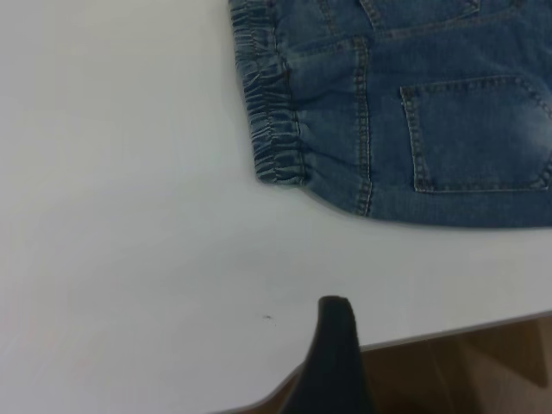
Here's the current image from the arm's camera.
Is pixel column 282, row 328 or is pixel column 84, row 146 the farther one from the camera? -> pixel column 84, row 146
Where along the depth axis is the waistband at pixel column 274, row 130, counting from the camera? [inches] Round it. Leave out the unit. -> 18
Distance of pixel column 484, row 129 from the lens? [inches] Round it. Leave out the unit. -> 18
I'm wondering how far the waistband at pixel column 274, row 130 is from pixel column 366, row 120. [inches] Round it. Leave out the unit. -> 3
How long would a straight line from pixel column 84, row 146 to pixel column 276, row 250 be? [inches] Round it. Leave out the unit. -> 8
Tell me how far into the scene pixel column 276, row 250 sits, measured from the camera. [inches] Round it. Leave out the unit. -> 17
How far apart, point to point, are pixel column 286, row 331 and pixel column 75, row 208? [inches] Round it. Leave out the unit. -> 9
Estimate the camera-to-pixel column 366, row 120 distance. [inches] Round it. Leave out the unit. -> 18
